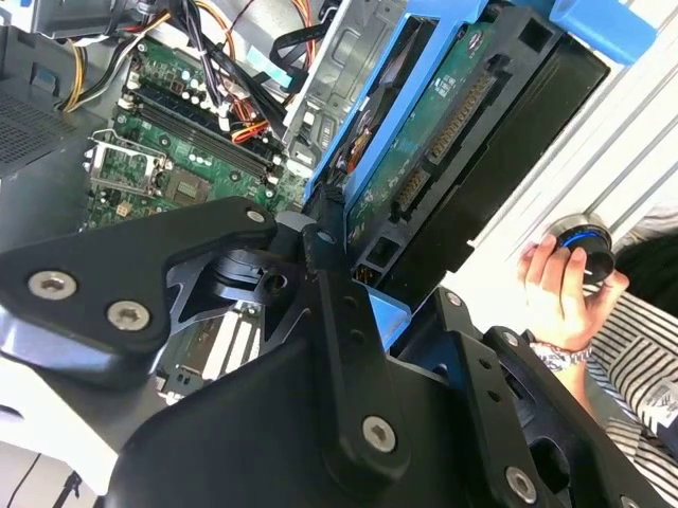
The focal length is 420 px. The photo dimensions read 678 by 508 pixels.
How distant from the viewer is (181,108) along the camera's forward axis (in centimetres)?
37.9

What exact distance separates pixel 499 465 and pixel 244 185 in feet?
1.306

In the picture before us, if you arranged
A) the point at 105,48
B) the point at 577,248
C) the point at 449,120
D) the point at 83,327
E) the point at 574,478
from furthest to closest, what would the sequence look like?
1. the point at 577,248
2. the point at 105,48
3. the point at 449,120
4. the point at 574,478
5. the point at 83,327

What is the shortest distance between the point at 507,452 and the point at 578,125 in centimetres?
42.8

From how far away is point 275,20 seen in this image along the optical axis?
369 mm

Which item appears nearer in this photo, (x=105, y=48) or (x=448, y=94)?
(x=448, y=94)

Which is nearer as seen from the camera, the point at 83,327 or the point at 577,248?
the point at 83,327

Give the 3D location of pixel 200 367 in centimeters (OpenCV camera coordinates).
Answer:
(-14.6, 12.4, 45.0)

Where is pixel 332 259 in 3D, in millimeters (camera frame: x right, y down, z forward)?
(-1, 2, 112)

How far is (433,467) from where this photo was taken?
69mm

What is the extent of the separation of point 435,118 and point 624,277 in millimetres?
454

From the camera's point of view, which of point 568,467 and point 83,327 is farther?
point 568,467

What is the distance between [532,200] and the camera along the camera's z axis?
0.452 m

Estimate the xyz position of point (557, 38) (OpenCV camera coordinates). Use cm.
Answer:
(4.8, -4.6, 9.0)

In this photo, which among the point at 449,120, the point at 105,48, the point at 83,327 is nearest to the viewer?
the point at 83,327

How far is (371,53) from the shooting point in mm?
243

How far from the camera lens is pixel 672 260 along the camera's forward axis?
26.02 inches

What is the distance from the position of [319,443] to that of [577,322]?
0.467 meters

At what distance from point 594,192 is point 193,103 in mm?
418

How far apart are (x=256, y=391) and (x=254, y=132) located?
30.0 cm

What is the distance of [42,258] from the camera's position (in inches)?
2.63

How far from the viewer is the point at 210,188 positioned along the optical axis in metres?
0.434

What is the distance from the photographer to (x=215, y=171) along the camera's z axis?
1.395 feet
